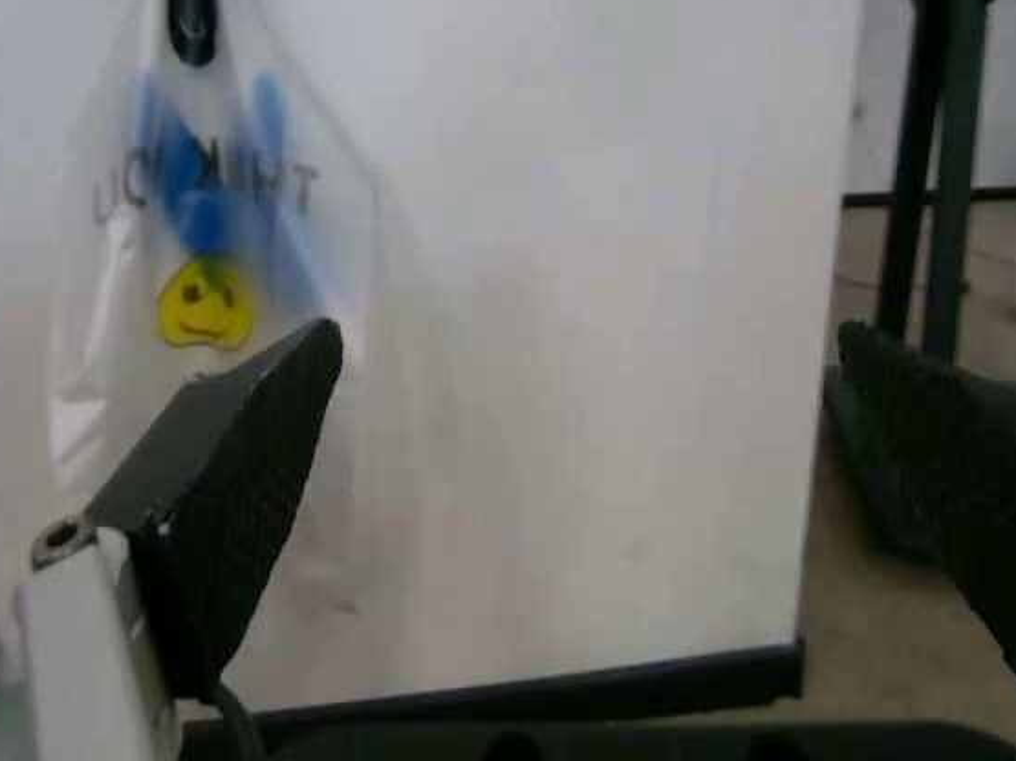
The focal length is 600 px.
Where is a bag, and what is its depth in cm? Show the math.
Pixel: (220, 203)
Opposite edges: (58, 208), (375, 226)
Span in pixels = √((375 − 58)² + (226 − 208)²) = 318 px
Physical span ≈ 24.0 cm
Distance = focal length × physical span / span in pixels = 600 × 24.0 / 318 = 45.3 cm
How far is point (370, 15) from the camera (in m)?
0.451
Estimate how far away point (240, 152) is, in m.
0.460
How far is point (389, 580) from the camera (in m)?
0.559
